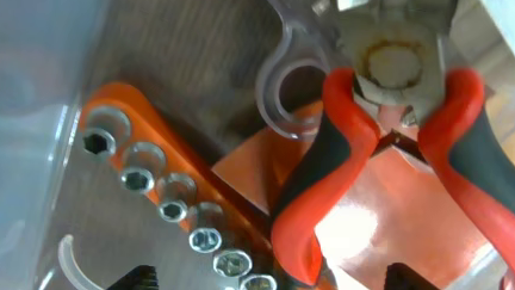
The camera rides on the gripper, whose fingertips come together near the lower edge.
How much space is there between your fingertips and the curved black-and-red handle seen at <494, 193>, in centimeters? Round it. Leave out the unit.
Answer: 5
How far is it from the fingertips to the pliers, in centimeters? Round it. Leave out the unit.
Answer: 6
